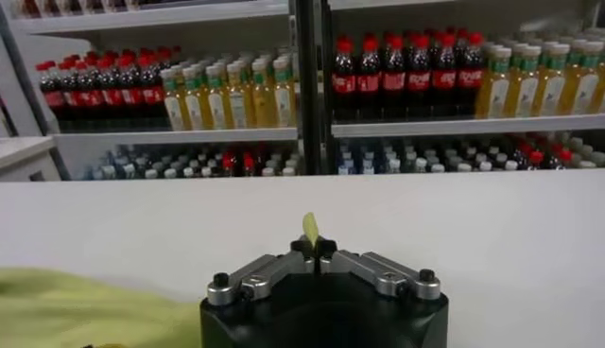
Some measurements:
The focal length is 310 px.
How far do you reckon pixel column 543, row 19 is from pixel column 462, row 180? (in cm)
99.8 cm
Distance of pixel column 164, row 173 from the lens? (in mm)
1160 mm
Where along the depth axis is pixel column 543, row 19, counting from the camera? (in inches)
41.5 in
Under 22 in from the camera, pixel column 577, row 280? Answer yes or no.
yes
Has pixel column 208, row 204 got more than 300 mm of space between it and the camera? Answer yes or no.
yes
